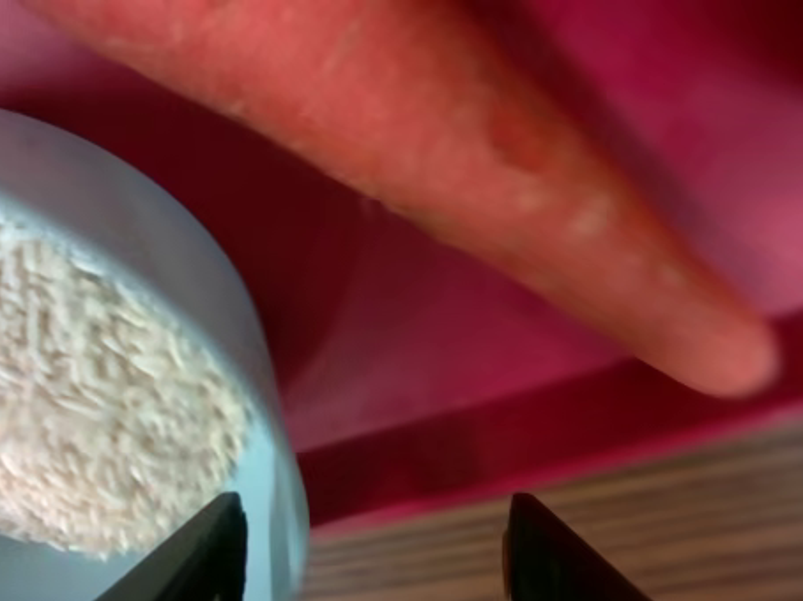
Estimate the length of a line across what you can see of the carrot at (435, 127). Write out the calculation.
Physical size ≈ 2.7 cm
Opposite edges: (389, 209), (489, 34)
Size in pixels = √((489 − 389)² + (209 − 34)²) = 202 px
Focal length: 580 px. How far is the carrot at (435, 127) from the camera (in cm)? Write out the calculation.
Depth = focal length × physical size / size in pixels = 580 × 2.7 / 202 = 7.8 cm
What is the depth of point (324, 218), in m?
0.111
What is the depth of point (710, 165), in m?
0.104
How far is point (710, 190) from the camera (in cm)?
10.6
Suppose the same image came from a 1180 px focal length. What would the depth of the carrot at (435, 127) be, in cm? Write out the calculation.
Depth = focal length × physical size / size in pixels = 1180 × 2.7 / 202 = 15.8 cm
